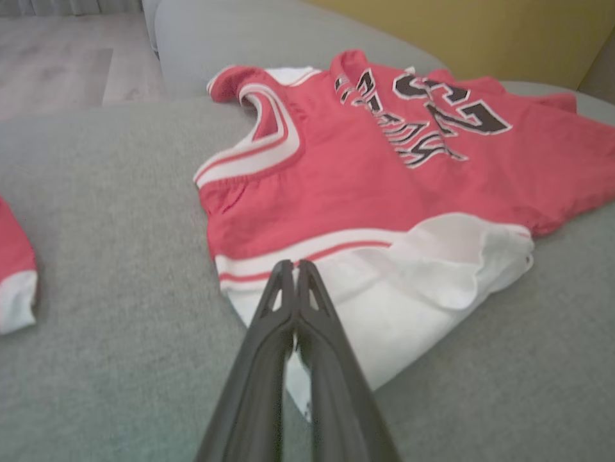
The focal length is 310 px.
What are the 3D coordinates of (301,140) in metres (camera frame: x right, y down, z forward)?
(-0.004, -0.063, 0.222)

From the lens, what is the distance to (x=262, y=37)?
59.8 centimetres

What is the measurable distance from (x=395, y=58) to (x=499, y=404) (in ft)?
2.135

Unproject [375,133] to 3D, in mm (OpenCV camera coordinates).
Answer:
(46, -65, 214)

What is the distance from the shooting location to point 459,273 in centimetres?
12.8

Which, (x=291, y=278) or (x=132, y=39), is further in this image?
(x=132, y=39)

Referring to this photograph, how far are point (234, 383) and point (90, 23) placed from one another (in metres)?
3.220

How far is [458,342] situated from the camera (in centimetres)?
13.1

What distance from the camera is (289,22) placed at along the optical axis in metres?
0.699

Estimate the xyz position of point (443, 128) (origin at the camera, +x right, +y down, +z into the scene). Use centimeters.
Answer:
(11.3, -8.5, 26.6)

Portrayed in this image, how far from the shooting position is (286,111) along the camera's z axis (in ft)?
0.809

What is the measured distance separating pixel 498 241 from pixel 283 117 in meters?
0.168

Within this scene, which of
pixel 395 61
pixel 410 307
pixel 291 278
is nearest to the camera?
pixel 291 278

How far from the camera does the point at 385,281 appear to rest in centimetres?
13.2

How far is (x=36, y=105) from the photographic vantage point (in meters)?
1.144

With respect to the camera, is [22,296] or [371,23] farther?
[371,23]

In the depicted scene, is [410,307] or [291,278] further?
[410,307]

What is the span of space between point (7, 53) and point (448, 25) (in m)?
2.265

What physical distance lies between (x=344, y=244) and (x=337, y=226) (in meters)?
0.013

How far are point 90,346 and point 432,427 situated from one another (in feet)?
0.413

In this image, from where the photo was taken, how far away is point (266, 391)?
0.204 feet

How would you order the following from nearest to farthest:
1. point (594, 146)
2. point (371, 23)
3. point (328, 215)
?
point (328, 215) → point (594, 146) → point (371, 23)

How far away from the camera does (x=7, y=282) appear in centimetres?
11.3
